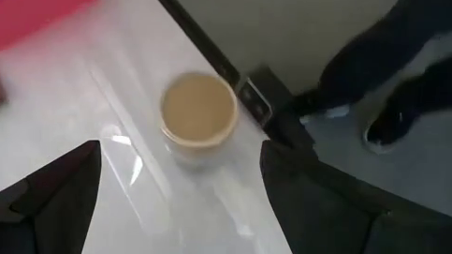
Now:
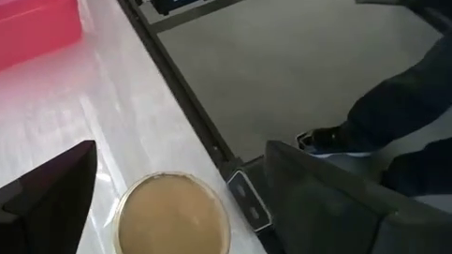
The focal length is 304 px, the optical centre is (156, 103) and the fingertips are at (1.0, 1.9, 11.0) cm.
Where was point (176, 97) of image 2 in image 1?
[185, 32]
